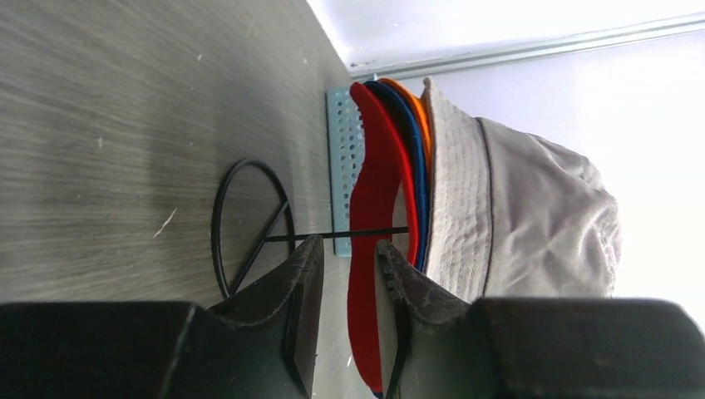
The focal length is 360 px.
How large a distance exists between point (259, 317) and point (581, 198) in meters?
0.206

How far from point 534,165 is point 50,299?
0.814 ft

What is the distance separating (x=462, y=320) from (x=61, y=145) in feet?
0.577

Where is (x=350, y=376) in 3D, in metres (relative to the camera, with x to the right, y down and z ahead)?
(-0.003, 0.268, 0.551)

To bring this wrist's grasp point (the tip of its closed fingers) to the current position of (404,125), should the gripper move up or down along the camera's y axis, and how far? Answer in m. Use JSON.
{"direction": "up", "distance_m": 0.059}

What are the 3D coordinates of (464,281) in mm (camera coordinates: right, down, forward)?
(61, 43, 196)

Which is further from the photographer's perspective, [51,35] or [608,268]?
[608,268]

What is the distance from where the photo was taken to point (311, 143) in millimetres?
485

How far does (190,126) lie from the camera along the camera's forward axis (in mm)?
234

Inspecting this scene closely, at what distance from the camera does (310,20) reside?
53.8cm

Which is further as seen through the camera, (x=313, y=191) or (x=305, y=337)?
(x=313, y=191)

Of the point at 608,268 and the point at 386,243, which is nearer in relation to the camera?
the point at 386,243

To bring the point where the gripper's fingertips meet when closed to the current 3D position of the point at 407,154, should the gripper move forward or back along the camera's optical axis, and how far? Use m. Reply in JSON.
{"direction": "forward", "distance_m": 0.032}

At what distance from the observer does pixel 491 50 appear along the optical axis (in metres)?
0.819

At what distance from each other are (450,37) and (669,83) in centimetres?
47.9

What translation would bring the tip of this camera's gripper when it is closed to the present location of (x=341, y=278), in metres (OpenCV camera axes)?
(-0.014, 0.102, 0.409)

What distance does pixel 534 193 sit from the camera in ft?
0.677

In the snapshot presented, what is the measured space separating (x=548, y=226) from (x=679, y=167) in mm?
799

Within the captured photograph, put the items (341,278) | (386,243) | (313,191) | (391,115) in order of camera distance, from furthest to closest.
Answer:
1. (341,278)
2. (313,191)
3. (391,115)
4. (386,243)

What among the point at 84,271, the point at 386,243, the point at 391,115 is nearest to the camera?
the point at 386,243

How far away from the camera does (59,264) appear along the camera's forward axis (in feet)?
0.469

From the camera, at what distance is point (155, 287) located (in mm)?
191

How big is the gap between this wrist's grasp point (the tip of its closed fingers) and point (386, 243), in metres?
0.025

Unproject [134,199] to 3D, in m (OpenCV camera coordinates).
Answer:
(-0.112, -0.001, 0.183)

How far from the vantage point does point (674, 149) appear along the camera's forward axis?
2.456 ft

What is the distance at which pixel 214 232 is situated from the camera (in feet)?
0.806

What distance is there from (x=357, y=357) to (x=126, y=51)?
0.709ft
